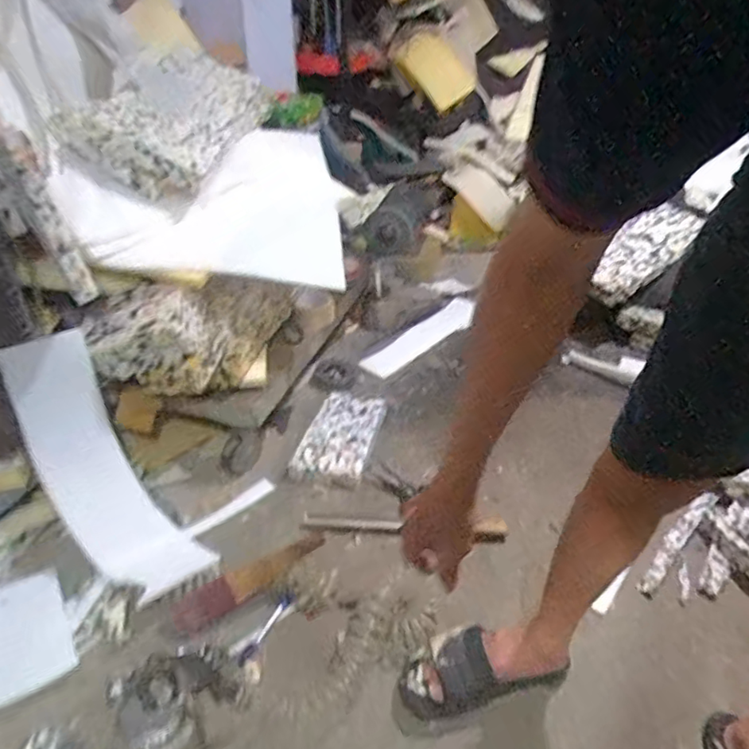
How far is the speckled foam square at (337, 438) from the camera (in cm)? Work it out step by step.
Endpoints: (348, 392), (313, 480)
True size ≈ 21.6 cm
Size in pixels = √((348 - 313)² + (480 - 392)²) = 95 px
Focal length ≈ 560 px
Distance = focal length · true size / size in pixels = 560 · 21.6 / 95 = 127.3 cm
